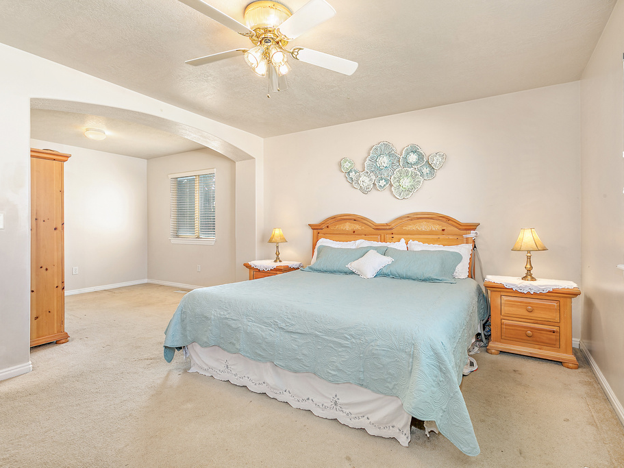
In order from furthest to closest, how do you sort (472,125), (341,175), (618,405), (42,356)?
1. (341,175)
2. (472,125)
3. (42,356)
4. (618,405)

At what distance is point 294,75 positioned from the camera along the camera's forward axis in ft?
9.63

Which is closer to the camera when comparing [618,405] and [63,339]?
[618,405]

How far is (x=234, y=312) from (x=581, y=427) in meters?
2.17

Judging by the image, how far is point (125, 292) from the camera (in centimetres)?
577

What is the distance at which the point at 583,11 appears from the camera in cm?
206

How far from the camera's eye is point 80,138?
513 cm

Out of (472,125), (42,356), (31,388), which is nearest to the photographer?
(31,388)

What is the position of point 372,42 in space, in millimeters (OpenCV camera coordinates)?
(437, -1378, 2410)

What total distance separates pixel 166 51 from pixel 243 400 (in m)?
2.58

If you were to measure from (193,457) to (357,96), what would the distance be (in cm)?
323

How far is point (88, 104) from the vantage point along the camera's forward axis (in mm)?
2991

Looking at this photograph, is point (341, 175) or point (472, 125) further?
point (341, 175)

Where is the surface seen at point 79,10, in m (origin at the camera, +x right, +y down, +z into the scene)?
(-1.44, -1.38, 2.10)

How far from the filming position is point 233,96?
3406 millimetres

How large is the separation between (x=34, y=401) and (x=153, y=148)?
4.45m

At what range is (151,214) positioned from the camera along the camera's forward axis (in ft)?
21.9

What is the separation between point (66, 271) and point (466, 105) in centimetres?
637

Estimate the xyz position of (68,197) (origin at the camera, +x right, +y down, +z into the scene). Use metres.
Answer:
(-3.99, -0.60, 5.57)

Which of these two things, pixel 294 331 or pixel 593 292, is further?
pixel 593 292

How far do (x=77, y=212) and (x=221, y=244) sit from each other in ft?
8.04

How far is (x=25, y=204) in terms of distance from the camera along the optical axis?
8.56 feet

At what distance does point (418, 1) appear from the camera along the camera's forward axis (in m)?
1.97
